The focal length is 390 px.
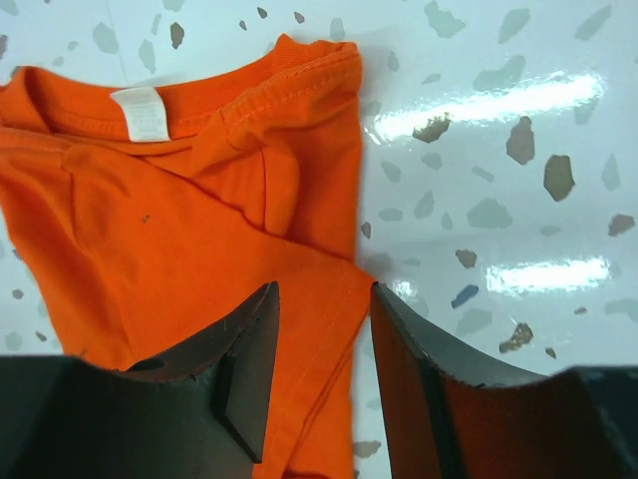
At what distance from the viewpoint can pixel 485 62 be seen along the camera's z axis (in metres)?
0.172

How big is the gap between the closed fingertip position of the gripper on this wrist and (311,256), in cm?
5.8

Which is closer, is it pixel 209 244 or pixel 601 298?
pixel 601 298

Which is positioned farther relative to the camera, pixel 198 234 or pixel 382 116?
pixel 198 234

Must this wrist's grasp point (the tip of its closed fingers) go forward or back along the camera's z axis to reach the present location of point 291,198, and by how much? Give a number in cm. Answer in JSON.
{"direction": "forward", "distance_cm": 4.6}

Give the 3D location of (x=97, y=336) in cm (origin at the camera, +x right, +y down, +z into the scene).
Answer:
(-15.1, 6.0, 25.5)

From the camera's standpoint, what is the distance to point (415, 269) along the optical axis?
7.96 inches

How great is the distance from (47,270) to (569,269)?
0.953 feet

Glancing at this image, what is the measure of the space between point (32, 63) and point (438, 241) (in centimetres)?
26.0

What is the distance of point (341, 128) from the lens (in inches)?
7.26

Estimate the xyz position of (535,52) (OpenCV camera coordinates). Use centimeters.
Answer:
(9.0, -8.3, 16.6)

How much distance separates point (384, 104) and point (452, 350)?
0.138 m

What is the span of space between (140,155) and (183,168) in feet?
0.093

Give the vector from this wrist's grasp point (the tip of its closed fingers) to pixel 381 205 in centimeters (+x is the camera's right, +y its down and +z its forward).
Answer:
(2.9, -3.8, 5.0)

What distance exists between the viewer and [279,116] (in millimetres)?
163

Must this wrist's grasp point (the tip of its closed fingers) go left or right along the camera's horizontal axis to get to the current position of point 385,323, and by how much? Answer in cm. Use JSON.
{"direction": "right", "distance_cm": 1.8}

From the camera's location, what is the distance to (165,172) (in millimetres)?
217

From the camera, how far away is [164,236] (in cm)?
22.6

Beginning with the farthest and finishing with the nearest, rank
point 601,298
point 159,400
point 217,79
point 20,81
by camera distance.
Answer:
1. point 20,81
2. point 217,79
3. point 601,298
4. point 159,400

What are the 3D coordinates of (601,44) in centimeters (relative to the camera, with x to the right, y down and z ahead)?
(11.3, -8.3, 15.9)

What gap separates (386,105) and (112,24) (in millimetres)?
160

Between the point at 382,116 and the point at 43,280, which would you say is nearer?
the point at 382,116

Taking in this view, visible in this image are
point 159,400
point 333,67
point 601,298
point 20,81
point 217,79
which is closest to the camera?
point 159,400

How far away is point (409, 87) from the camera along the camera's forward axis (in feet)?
0.599

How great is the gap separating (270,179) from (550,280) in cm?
14.4

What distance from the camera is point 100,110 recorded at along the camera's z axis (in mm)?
227

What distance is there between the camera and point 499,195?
0.600 feet
